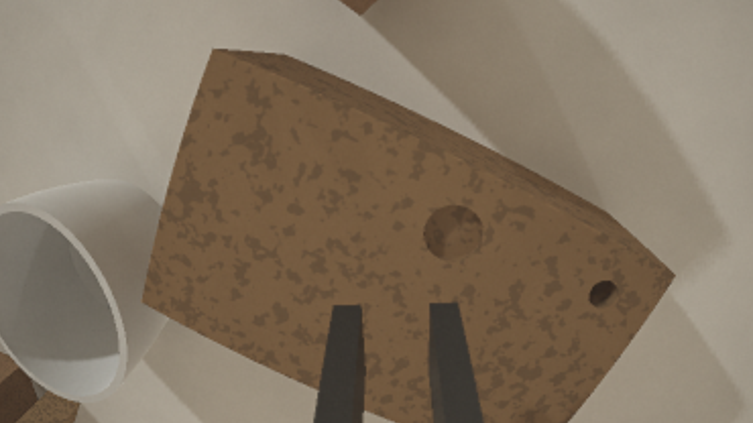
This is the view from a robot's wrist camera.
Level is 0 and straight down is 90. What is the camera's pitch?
72 deg
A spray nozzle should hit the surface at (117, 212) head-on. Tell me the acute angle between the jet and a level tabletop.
6 deg
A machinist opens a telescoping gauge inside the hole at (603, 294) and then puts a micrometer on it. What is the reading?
1 centimetre
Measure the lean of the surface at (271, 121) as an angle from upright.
90 deg
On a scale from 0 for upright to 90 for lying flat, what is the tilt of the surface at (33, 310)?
5 deg
